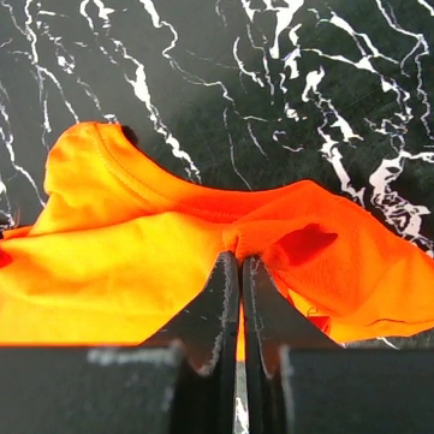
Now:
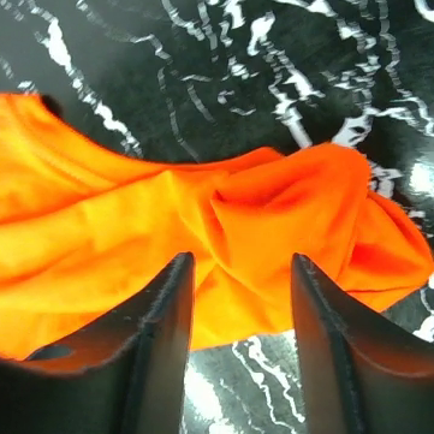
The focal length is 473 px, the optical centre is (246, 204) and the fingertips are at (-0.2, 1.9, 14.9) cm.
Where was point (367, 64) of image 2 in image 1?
[404, 113]
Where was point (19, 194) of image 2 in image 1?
[93, 206]
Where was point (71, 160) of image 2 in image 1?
[140, 181]
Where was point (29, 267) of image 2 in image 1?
[94, 270]
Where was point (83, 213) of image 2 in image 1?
[145, 227]
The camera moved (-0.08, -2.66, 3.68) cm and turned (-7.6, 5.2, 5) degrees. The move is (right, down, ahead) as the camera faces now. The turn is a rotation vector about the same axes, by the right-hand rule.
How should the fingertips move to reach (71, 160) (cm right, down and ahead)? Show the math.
In image 1: (140, 181)
Lens distortion: small
With the camera's turn undone = (140, 181) rotated by (7.6, -5.2, -5) degrees = (87, 128)
Disparity in y = 128 - 160 = -32 px
Pixels from centre = 128 - 204 = -76 px
Depth = (focal length * move down - pixels from centre * move ahead) / disparity = (473 * (-2.66) - (-76) * 3.68) / (-32) = (-1258.18 - (-279.68)) / (-32) = -978.5 / (-32) = 30.6 cm
Right of the camera = (x - centre x) * depth / focal length = (71 - 246) * 30.6 / 473 = -11.3 cm
Down from the camera = (y - centre y) * depth / focal length = (160 - 204) * 30.6 / 473 = -2.8 cm
Offset = (right, down, depth) - fingertips = (-11.3, -2.8, 30.6) - (-0.2, 1.9, 14.9) = (-11.1, -4.7, 15.7) cm
Would the fingertips close on that exact spot? no
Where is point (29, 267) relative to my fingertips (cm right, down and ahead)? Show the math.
In image 1: (94, 270)
Lens distortion: small
With the camera's turn undone = (94, 270) rotated by (7.6, -5.2, -5) degrees = (51, 223)
Disparity in y = 223 - 267 = -44 px
Pixels from centre = 223 - 204 = 19 px
Depth = (focal length * move down - pixels from centre * move ahead) / disparity = (473 * (-2.66) - 19 * 3.68) / (-44) = (-1258.18 - 69.92) / (-44) = -1328.1 / (-44) = 30.2 cm
Right of the camera = (x - centre x) * depth / focal length = (29 - 246) * 30.2 / 473 = -13.9 cm
Down from the camera = (y - centre y) * depth / focal length = (267 - 204) * 30.2 / 473 = 4.0 cm
Offset = (right, down, depth) - fingertips = (-13.9, 4.0, 30.2) - (-0.2, 1.9, 14.9) = (-13.7, 2.1, 15.3) cm
Would the fingertips close on that exact spot? no
